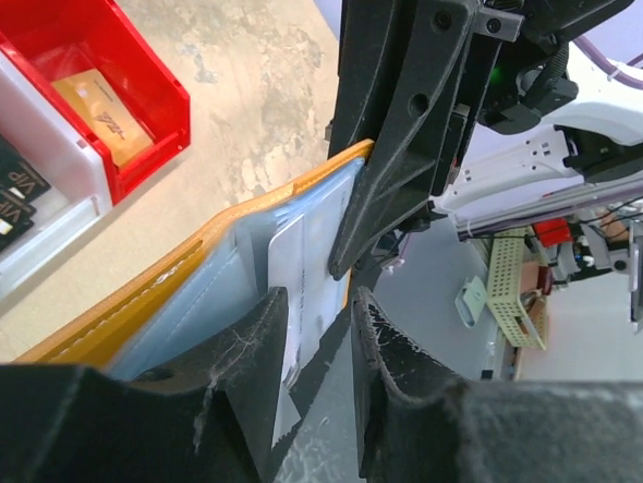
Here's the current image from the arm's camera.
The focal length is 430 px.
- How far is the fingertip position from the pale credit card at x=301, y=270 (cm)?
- 1.5 cm
